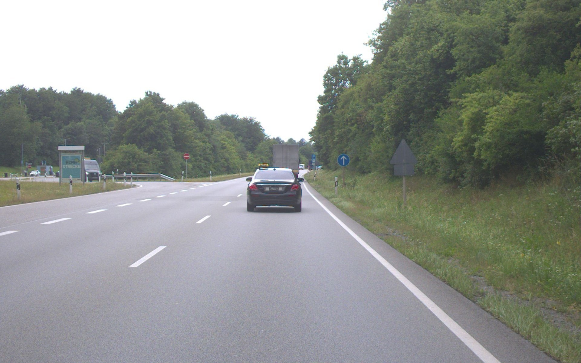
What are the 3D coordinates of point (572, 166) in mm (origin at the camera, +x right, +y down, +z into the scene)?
(7227, -291, 26366)

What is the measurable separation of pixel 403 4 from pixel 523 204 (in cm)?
4658

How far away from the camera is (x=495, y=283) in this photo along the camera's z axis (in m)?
14.1

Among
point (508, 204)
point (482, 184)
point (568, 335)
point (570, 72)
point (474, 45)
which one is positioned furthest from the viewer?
point (474, 45)

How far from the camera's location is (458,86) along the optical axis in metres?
44.6

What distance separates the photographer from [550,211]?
74.3 ft

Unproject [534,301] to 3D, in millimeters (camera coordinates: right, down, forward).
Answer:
(2941, 1463, 12392)

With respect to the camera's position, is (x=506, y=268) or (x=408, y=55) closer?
(x=506, y=268)

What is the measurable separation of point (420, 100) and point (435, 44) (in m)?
3.23

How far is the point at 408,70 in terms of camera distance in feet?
157

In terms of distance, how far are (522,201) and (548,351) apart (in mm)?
19256

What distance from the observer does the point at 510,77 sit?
115 feet

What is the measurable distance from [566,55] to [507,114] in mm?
4001

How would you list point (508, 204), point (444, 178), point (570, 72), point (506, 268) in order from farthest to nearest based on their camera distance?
point (444, 178), point (570, 72), point (508, 204), point (506, 268)

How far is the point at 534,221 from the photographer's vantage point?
2353 centimetres

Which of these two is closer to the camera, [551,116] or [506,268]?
[506,268]

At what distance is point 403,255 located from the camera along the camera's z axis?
17931 mm

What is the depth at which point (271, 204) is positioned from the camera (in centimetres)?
3311

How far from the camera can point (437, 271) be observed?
49.6ft

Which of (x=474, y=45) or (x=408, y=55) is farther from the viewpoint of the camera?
(x=408, y=55)

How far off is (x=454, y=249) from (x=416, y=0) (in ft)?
177

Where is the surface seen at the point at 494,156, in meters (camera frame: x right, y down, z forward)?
(6.05, -0.63, 30.46)

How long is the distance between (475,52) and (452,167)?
17.9 ft
